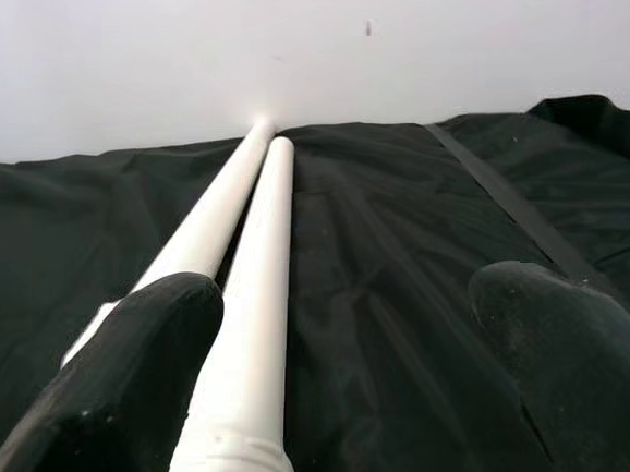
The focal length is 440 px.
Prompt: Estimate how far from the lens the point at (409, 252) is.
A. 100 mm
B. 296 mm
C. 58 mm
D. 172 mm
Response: B

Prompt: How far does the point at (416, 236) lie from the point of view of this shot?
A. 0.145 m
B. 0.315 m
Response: B

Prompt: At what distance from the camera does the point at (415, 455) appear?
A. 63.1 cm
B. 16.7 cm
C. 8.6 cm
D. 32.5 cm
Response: B

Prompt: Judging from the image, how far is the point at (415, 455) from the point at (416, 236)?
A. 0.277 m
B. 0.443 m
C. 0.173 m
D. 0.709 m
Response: C

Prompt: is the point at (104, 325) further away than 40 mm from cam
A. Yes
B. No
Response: A

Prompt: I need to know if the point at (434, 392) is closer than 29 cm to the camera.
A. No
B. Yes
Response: B

